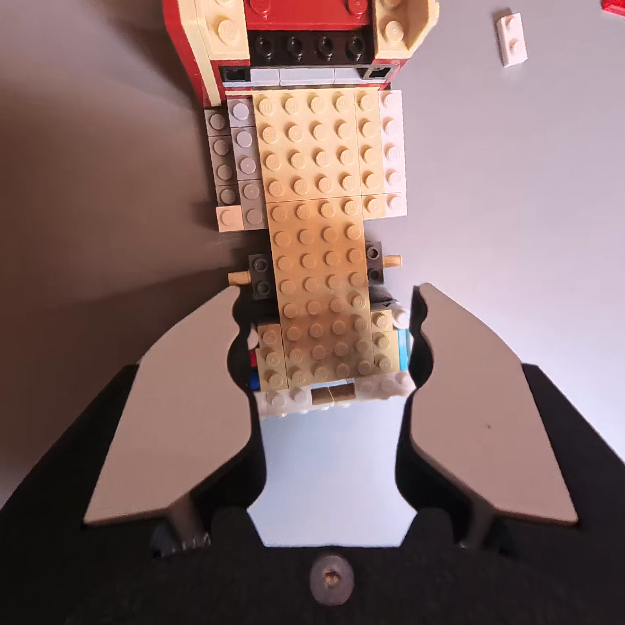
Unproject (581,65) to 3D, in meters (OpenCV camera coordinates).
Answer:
(0.109, -0.100, 0.149)

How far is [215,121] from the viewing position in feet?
0.417

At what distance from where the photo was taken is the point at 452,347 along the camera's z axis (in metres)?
0.094

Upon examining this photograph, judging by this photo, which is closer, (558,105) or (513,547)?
(513,547)

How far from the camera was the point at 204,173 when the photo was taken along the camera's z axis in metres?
0.139

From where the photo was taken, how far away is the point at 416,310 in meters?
0.121

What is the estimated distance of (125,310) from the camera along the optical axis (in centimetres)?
14.5

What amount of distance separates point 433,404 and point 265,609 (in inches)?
1.89

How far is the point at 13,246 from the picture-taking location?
136mm

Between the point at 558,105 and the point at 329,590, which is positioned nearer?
the point at 329,590

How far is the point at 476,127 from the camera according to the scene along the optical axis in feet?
0.486

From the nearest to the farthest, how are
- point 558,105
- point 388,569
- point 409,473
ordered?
1. point 388,569
2. point 409,473
3. point 558,105

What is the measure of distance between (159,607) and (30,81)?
154 mm

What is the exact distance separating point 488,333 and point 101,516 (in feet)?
0.303

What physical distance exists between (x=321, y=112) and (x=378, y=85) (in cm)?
2.0

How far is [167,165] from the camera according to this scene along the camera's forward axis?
137mm

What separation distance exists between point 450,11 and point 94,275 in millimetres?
162

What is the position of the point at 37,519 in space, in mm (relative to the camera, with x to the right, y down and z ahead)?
(-43, 32, 62)

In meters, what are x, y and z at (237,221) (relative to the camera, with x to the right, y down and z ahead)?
(-0.024, -0.030, 0.128)

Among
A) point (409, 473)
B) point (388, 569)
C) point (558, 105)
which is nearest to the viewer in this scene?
point (388, 569)

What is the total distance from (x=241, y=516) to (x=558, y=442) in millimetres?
59

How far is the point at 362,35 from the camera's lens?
0.102m

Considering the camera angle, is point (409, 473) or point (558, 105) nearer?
point (409, 473)
